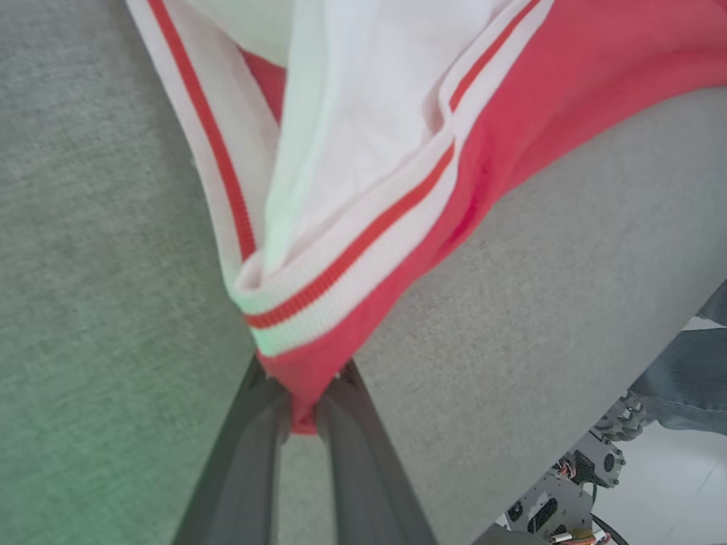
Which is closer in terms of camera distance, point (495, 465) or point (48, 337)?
point (48, 337)

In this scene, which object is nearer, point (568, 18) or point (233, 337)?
point (233, 337)

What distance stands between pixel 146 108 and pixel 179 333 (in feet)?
0.212

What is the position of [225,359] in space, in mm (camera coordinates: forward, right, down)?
(111, -40, 25)

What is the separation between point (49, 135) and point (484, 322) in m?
0.159

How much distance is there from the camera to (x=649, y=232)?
223 mm

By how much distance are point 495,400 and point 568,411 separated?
0.159 ft

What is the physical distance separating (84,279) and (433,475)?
0.138 metres

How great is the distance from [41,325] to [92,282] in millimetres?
16

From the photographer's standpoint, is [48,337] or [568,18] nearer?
[48,337]

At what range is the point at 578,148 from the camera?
190mm

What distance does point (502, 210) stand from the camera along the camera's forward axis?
0.168 meters

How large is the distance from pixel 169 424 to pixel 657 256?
0.250 metres

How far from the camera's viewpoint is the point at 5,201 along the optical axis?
0.085 metres

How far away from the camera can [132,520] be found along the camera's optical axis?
0.324 ft

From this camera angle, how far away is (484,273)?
16.2 cm

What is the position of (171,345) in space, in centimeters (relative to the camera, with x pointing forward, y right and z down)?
(10.4, -5.3, 2.0)

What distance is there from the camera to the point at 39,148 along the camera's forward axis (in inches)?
3.50

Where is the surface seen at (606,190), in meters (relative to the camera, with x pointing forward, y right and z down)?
(0.204, 0.117, -0.040)

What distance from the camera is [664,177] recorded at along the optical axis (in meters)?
0.230

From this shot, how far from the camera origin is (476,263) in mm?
160
